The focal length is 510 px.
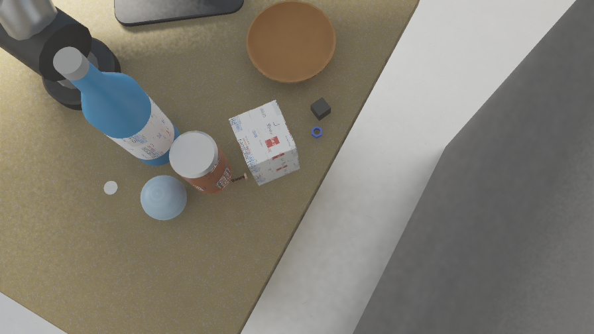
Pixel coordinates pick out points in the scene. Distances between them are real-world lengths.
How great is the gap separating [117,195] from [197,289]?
7.64 inches

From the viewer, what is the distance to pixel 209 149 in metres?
0.680

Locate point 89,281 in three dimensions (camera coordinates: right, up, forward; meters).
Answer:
(-0.311, -0.173, 0.767)

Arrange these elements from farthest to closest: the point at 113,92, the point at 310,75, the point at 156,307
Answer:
the point at 310,75
the point at 156,307
the point at 113,92

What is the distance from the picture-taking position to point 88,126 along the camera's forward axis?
82.5cm

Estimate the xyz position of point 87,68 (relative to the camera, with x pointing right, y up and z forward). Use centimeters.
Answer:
(-21.9, 10.3, 53.5)

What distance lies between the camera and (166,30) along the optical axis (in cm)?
86.0

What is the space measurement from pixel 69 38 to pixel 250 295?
1.437 feet

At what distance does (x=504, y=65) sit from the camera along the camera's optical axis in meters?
1.483

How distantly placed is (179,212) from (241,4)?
36.4 cm

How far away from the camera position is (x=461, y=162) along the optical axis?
993 mm

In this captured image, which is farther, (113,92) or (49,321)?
(49,321)

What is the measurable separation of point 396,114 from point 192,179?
898 millimetres

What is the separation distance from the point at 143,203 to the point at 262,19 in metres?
0.348

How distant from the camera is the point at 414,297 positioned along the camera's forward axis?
76.0 cm

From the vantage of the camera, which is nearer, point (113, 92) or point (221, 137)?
point (113, 92)

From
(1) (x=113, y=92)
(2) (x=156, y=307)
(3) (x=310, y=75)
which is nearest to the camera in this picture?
(1) (x=113, y=92)

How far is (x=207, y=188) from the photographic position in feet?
2.450

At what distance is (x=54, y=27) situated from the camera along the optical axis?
0.658 m

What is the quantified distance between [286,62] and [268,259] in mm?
317

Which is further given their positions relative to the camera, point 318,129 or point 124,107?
point 318,129

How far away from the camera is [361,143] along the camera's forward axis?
56.90 inches

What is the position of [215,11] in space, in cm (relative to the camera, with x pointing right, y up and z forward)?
(-13.6, 26.0, 85.3)
